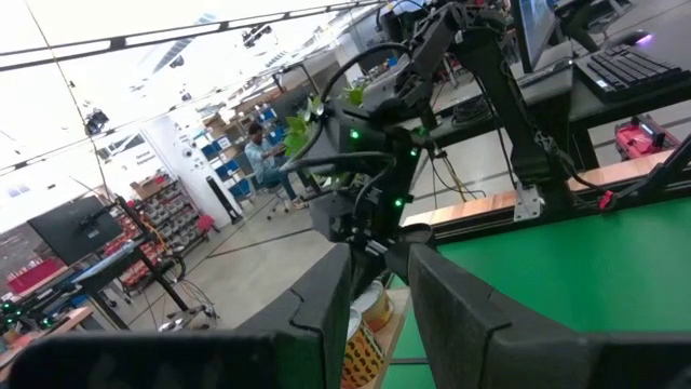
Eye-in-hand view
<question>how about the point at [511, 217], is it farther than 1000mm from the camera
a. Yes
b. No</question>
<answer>b.</answer>
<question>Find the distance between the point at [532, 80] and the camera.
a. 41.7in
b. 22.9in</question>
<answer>a.</answer>
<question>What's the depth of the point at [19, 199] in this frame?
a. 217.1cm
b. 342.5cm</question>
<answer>b.</answer>
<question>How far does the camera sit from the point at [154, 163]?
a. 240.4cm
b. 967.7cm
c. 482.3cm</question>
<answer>c.</answer>
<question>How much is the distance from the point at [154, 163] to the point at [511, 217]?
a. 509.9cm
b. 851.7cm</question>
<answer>a.</answer>
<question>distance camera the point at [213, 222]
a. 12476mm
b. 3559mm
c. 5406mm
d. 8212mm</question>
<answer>c.</answer>
